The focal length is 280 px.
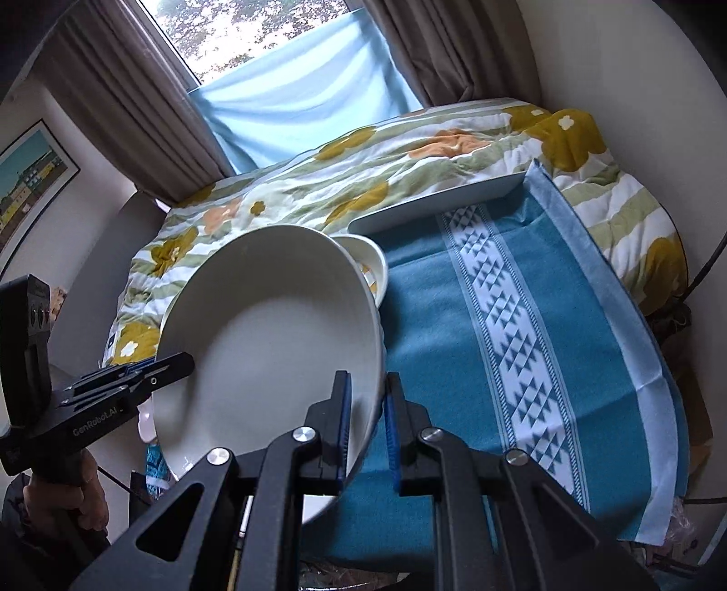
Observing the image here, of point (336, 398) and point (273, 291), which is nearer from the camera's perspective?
point (336, 398)

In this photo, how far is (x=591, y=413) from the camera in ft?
0.504

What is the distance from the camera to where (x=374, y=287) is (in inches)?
11.59

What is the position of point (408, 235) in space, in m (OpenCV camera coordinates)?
(0.052, -0.089, 0.320)

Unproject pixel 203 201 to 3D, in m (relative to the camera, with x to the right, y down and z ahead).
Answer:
(-0.743, -0.504, 1.068)

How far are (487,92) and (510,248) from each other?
41.46 inches

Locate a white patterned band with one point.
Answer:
(509,328)

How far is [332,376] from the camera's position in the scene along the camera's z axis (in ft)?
0.434

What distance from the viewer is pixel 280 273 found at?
0.527ft

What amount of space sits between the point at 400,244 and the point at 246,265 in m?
0.197

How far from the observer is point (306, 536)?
0.618 feet

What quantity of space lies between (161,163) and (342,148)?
102.0 centimetres

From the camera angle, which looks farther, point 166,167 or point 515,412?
point 166,167

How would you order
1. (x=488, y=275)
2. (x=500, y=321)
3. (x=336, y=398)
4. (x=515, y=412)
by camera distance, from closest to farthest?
(x=336, y=398), (x=515, y=412), (x=500, y=321), (x=488, y=275)

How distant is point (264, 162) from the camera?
1.205 meters

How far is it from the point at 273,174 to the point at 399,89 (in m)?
0.706

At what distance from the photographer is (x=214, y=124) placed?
1000 millimetres

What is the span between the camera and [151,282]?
80.7 centimetres
